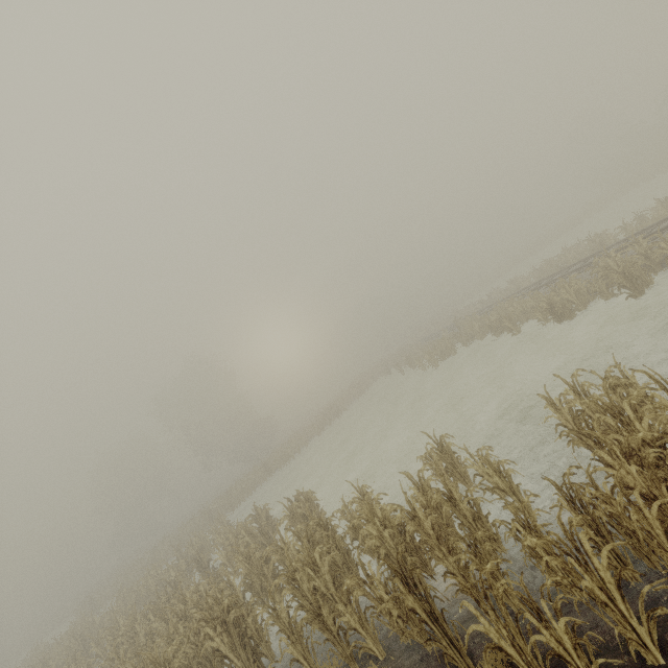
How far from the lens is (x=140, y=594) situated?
61.7ft

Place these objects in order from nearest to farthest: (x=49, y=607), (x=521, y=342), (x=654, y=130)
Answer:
(x=521, y=342) → (x=654, y=130) → (x=49, y=607)

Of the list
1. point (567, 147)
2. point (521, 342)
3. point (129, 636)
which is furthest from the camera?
point (567, 147)

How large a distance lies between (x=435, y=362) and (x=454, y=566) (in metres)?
20.5

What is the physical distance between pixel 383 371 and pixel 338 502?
28.7m

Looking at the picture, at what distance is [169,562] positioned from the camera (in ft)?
97.3

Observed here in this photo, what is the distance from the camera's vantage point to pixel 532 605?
3490 millimetres

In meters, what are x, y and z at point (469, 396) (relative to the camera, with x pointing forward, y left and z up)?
(15.73, -6.37, -2.93)

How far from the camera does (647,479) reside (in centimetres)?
400

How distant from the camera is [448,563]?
5516 mm

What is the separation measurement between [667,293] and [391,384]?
24990mm

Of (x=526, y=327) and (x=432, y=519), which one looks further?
(x=526, y=327)

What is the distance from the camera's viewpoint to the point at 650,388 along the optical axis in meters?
4.71

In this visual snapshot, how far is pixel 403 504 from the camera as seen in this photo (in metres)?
10.5

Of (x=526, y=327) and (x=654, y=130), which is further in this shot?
(x=654, y=130)

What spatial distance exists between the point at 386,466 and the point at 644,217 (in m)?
20.5

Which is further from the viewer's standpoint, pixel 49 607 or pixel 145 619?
pixel 49 607

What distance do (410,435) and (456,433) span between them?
3.85 m
